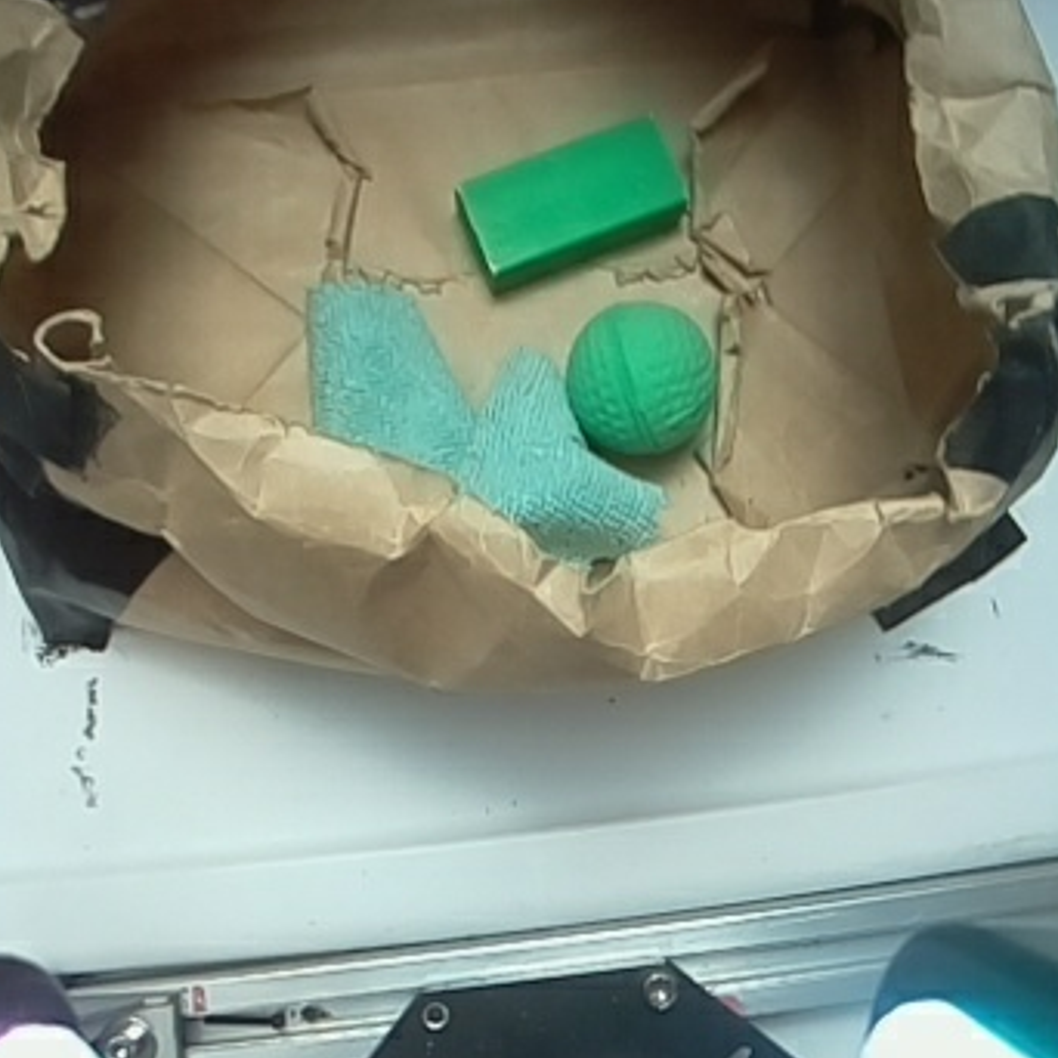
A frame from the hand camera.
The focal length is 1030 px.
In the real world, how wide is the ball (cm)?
About 3.9 cm across.
